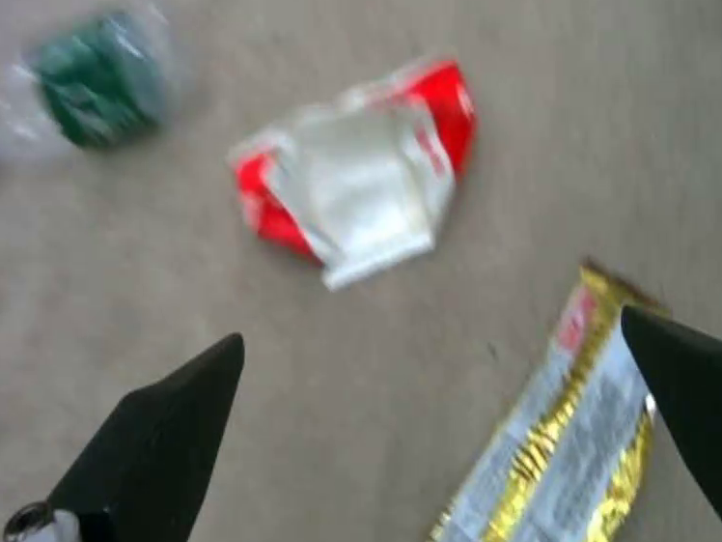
Operator: The foil wrapper at (551, 477) closer than 300 millimeters to the lens? Return JSON.
Robot: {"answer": true}
Operator: depth from camera for point (1, 394)
I need it in mm. Roughly is fine. Return JSON.
Robot: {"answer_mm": 306}
Operator: What distance is point (70, 441) from the camera at, in mm? Roughly is fine. Return JSON.
Robot: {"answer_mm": 288}
Operator: How much distance separates the camera from point (610, 356), in mm? Roughly is fine. Return JSON.
Robot: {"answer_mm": 238}
Operator: Could you tell me how far apart the foil wrapper at (551, 477) and point (315, 450) really are, in mm? Roughly is fine. Return JSON.
Robot: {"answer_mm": 124}
